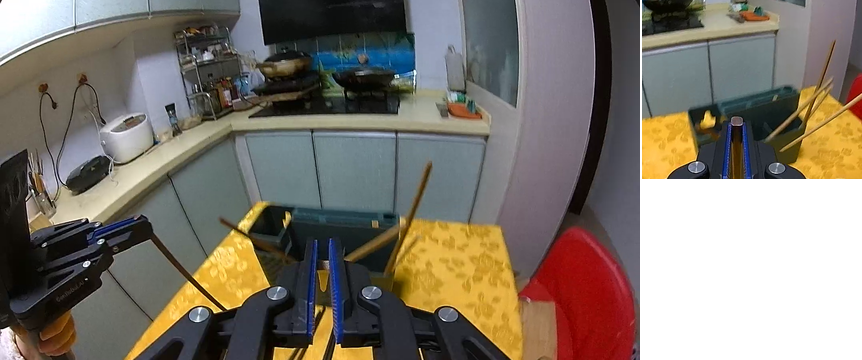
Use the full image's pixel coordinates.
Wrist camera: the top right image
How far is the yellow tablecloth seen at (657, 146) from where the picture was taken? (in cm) 46.4 centimeters
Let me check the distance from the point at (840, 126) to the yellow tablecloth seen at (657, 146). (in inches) 19.4 inches
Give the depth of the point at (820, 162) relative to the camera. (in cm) 44.2 centimeters
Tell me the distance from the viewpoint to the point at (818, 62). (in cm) 97.7 centimeters
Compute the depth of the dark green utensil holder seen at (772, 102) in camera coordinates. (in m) 0.369 meters
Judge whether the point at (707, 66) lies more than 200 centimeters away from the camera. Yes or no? no
